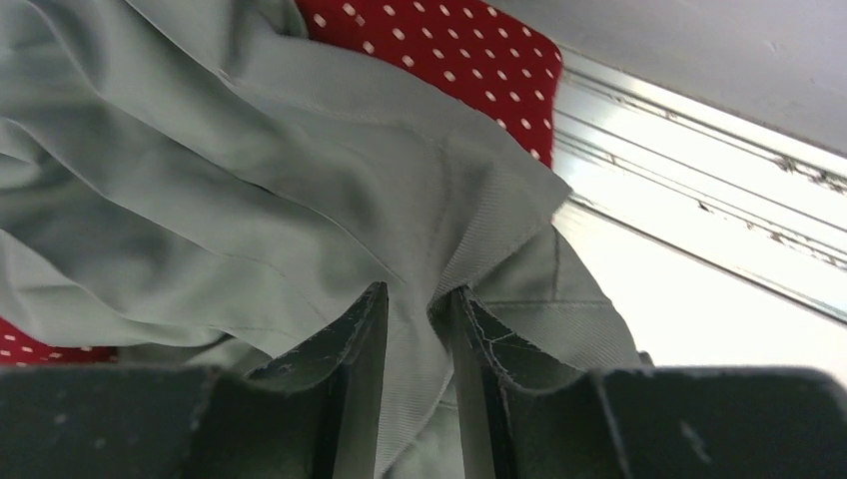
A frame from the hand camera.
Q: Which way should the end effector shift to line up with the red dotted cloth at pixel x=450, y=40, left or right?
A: From what I can see, right.
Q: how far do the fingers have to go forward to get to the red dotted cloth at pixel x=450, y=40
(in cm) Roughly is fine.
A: Approximately 9 centimeters.
